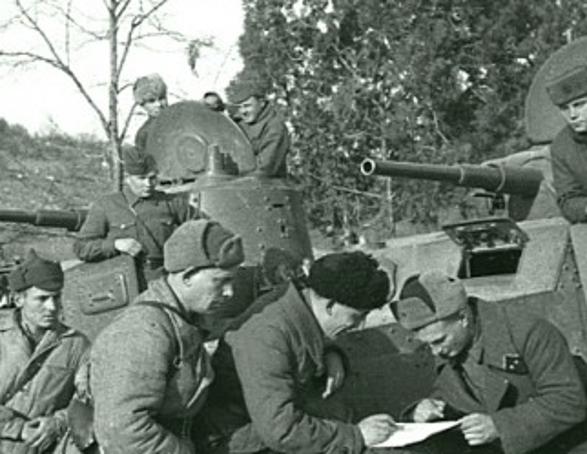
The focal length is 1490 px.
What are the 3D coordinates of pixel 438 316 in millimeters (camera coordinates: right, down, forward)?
(450, 277, 4612)

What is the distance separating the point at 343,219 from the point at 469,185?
1798 mm

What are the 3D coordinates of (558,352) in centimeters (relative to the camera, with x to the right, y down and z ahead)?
(84, 40, 471)

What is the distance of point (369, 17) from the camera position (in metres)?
8.33

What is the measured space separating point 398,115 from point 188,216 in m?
1.65

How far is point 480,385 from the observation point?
4.80m

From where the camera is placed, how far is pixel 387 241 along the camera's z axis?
22.7ft

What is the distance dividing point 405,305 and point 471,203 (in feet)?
14.4

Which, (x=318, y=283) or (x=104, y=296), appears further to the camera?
(x=104, y=296)

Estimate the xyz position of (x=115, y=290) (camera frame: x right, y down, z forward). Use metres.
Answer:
(-0.84, 0.30, 7.05)

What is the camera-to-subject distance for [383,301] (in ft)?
15.5

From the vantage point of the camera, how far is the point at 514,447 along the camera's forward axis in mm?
4630

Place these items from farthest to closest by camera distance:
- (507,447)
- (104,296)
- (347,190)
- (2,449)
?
(347,190), (104,296), (2,449), (507,447)

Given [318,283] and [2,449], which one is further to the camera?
[2,449]

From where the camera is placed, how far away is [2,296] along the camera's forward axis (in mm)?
7273

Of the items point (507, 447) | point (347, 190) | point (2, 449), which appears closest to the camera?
point (507, 447)

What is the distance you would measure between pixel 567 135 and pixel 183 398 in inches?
111

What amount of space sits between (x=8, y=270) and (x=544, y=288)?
266 cm

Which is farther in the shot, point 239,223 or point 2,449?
point 239,223

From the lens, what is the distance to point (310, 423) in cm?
443

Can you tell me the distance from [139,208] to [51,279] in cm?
148

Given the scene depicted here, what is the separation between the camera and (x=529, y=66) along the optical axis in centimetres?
880

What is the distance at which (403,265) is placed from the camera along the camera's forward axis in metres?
6.63
